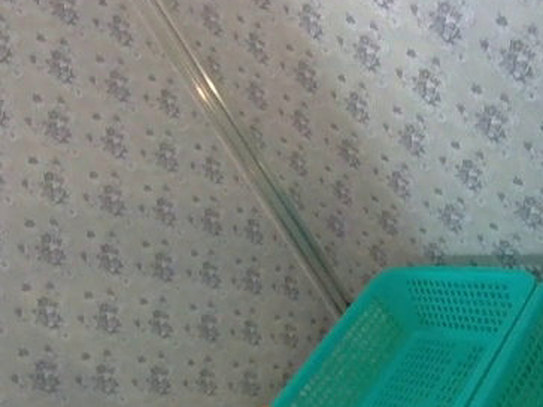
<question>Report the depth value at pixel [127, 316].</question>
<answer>85.6 centimeters</answer>
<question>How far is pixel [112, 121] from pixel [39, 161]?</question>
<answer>12.6 centimeters</answer>
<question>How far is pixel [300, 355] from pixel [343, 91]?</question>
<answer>50.0 centimeters</answer>
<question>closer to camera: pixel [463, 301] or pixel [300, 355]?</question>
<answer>pixel [463, 301]</answer>
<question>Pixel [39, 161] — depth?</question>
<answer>80.0 centimeters</answer>
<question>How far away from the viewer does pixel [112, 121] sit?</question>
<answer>87.0 centimeters</answer>
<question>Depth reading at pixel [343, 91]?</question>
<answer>80.0 centimeters</answer>
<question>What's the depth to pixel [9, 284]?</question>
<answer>76.0 centimeters</answer>
